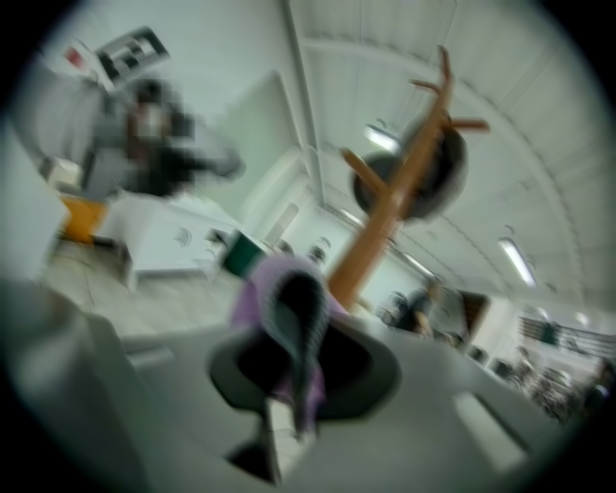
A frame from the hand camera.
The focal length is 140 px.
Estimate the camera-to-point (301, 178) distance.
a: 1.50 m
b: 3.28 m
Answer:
b
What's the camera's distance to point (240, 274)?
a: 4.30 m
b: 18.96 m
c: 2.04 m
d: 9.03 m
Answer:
c
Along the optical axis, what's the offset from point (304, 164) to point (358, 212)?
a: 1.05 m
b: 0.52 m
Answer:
a
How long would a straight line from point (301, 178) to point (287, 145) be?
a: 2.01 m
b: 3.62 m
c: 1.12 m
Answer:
c
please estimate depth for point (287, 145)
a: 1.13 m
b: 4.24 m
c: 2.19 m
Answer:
c
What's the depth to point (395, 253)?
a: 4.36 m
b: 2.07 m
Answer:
a
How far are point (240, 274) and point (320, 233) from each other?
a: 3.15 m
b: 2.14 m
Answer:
a
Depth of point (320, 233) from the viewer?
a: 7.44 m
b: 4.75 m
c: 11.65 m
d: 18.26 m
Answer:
b
